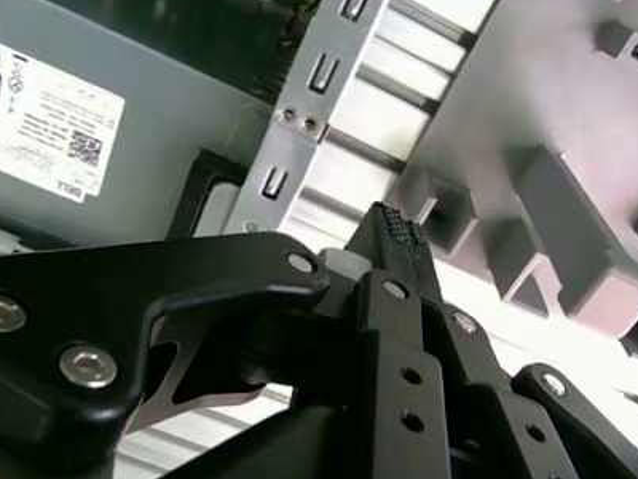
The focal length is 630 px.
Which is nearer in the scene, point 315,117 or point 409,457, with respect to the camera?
point 409,457

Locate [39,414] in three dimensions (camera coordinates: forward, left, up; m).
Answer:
(0.067, 0.030, -0.019)

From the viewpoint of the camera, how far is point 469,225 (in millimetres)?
341

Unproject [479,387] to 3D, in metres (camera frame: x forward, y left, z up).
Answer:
(0.101, -0.026, -0.024)

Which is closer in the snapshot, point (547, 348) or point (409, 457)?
point (409, 457)

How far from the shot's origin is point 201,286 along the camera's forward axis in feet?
0.317

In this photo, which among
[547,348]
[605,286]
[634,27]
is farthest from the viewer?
[547,348]

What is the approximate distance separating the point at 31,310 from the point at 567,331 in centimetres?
40.5

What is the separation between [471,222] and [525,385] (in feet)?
0.766

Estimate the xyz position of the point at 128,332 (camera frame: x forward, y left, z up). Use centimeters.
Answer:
(8.1, 2.4, -1.2)

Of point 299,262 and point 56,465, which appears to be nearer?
point 56,465

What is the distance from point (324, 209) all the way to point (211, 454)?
0.322 m

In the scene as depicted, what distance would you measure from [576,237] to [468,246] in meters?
0.117

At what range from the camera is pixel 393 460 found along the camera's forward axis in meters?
0.072

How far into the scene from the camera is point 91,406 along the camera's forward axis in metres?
0.069

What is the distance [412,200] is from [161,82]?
0.191 metres

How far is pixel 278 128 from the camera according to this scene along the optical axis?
0.192m

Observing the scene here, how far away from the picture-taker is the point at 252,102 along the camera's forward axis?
20.3 cm

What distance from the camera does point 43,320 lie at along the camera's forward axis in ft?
0.253

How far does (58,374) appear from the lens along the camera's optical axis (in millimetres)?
70

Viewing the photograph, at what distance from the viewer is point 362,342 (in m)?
0.098

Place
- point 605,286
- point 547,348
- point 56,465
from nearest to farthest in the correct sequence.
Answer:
point 56,465, point 605,286, point 547,348

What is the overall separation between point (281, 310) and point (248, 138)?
0.109 meters
